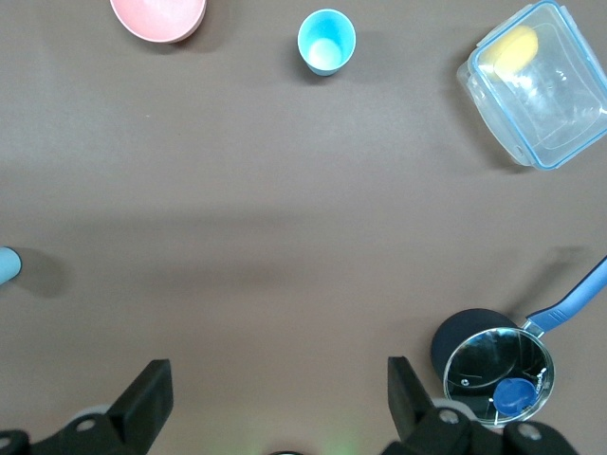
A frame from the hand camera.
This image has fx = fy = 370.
Roughly how far is the surface at (236, 387) from the pot at (474, 341) in the actual scene? Tell me briefly.
roughly 42.0 centimeters
The pot at (474, 341): less than 40 centimeters from camera?
No
Estimate how far the surface at (362, 31) lies from the surface at (582, 318) in the physical scene. Tell me briefly.
approx 60.5 centimeters
For this image, determine the depth of the surface at (582, 318). Tell me briefly.
It's 62.8 centimeters away.
What's the straight distance from the surface at (25, 152) over to the surface at (107, 237)? Tell me briefly.
Roughly 19.0 centimeters.
Guess how far the surface at (132, 38) is from the lens. Tell me briefly.
About 56.5 centimeters.
Tell me the distance from the viewpoint to the surface at (107, 237). Tell me briefly.
62.3 centimeters or so.
Camera distance of the surface at (236, 387)? Tell me briefly.
Estimated at 67.0 centimeters.
